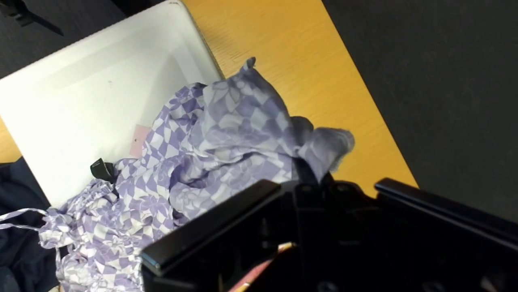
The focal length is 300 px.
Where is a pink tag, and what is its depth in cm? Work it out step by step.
Location: (135, 144)
Opposite edges: (133, 156), (143, 126)
Apparent span = √((143 − 133)² + (156 − 126)²) = 32 px
True span ≈ 4.2 cm
Depth = focal length × true span ÷ apparent span = 300 × 4.2 ÷ 32 = 39.4 cm
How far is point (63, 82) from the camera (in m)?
0.375
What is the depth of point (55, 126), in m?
0.381
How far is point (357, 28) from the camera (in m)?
1.310
